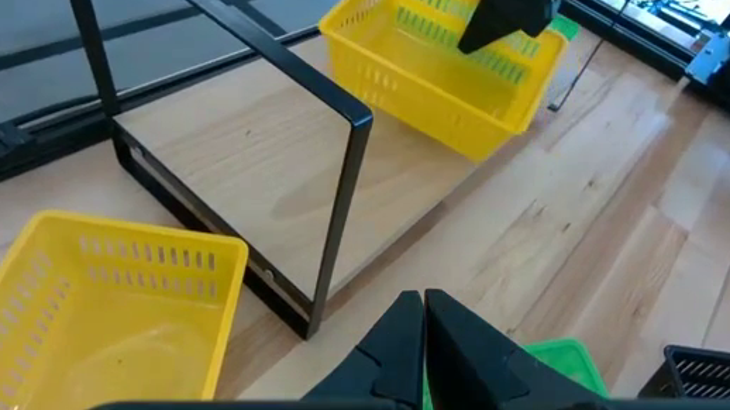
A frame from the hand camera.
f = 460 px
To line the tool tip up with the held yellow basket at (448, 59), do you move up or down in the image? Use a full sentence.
To point right at the held yellow basket at (448, 59), the image-frame shift for the gripper is up.
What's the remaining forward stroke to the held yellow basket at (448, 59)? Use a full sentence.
Moving straight along its axis, the tool tip reaches the level of the held yellow basket at (448, 59) after 337 mm.
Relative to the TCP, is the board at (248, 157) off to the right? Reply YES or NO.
NO
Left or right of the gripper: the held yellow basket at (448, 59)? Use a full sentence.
With the gripper as reference, the held yellow basket at (448, 59) sits to the right.
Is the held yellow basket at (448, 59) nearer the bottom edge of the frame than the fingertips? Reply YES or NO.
NO.
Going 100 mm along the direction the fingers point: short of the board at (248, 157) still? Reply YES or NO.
YES
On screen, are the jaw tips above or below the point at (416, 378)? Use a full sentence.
In the image, the jaw tips are above the point at (416, 378).
